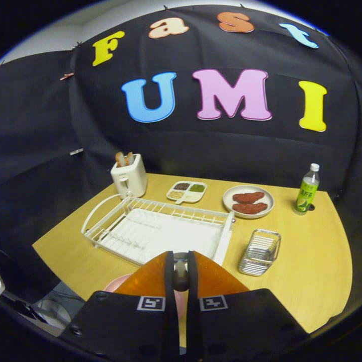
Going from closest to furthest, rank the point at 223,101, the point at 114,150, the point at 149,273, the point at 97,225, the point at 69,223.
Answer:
the point at 149,273
the point at 97,225
the point at 69,223
the point at 223,101
the point at 114,150

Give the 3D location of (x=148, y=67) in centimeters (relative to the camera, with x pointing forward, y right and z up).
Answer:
(65.2, -17.3, 68.4)

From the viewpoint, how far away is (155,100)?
754 millimetres

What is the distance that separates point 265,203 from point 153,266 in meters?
0.55

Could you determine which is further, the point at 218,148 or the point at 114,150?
the point at 114,150

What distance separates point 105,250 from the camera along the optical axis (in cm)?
43.7

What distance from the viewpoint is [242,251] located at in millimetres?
391

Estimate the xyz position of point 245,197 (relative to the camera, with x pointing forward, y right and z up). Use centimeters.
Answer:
(61.3, 25.2, -7.2)

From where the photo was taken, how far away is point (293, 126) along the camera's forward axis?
0.60 metres

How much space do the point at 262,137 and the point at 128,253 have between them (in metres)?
0.76

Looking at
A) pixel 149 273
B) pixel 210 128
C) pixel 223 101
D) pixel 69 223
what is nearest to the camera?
pixel 149 273

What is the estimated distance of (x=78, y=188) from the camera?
1.03 metres

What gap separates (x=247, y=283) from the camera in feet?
0.95

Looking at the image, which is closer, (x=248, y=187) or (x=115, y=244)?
(x=115, y=244)

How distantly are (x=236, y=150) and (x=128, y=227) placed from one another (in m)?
0.62

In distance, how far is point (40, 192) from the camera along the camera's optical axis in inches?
30.61

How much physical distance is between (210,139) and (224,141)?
0.07 metres

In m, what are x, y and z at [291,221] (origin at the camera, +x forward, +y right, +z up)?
(0.464, 0.383, -0.155)

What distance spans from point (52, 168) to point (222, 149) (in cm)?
105.4

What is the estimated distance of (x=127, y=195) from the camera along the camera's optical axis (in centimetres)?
68.8

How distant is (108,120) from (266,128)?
2.989 ft

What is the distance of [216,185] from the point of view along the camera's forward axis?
2.453 feet

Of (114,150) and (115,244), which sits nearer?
(115,244)
